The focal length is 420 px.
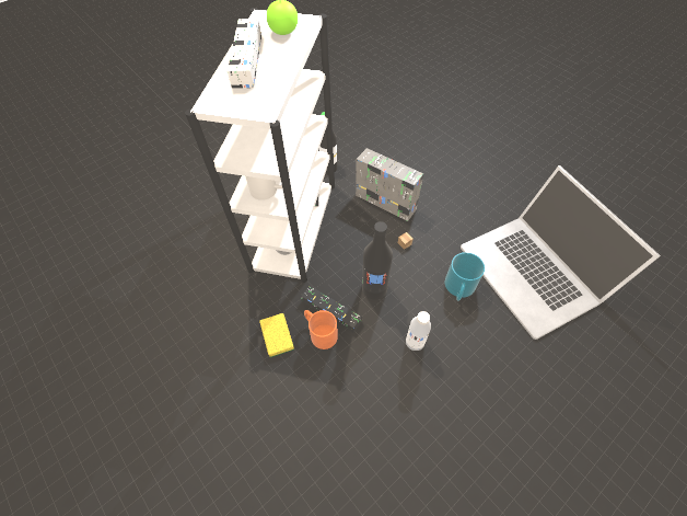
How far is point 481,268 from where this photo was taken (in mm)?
1178

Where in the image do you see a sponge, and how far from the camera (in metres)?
(276,335), 1.140 metres

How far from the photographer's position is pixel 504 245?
1303mm

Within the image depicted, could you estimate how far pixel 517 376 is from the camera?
1095 millimetres

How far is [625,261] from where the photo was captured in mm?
1103

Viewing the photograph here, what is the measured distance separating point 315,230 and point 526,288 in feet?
2.164

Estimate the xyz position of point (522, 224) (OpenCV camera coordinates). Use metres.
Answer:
(0.575, -0.109, 1.349)

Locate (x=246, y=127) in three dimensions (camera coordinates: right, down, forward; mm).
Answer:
(-228, -306, 982)

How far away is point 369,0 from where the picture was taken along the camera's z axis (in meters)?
2.157

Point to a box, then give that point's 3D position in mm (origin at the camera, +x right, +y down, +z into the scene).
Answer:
[334, 306], at (-27, 135, 1175)

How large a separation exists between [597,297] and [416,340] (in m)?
0.557

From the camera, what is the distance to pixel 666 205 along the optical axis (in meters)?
1.397

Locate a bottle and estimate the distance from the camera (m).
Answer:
(376,264), 1.065 m

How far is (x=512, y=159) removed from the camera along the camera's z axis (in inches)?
59.99

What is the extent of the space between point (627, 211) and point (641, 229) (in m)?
0.075

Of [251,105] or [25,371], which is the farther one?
[25,371]

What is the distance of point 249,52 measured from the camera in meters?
0.836

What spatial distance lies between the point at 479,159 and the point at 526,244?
395mm

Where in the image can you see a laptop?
(559, 255)

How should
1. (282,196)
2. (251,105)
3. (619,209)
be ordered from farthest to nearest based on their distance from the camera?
(619,209), (282,196), (251,105)
